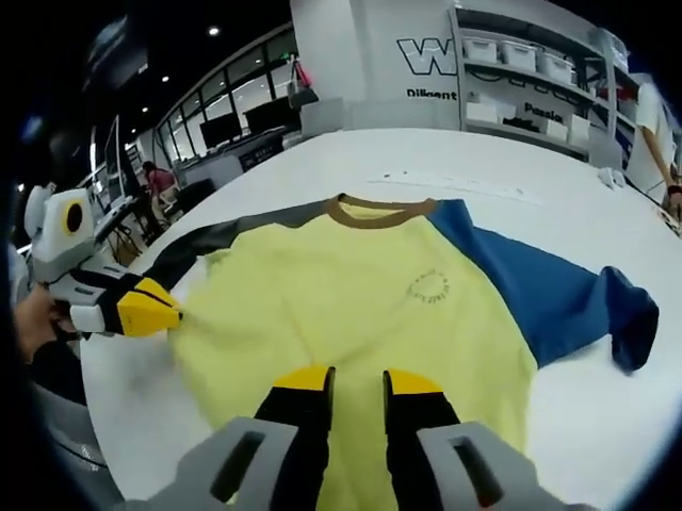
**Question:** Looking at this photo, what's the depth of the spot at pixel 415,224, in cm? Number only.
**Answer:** 22.7

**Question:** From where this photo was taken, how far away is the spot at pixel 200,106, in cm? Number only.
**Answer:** 303.7

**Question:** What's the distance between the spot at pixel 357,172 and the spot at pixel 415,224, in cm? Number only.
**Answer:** 21.8

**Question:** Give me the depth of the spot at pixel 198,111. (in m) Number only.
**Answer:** 3.118

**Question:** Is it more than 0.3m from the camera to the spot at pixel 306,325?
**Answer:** no

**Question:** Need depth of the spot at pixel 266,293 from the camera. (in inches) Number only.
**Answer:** 7.4

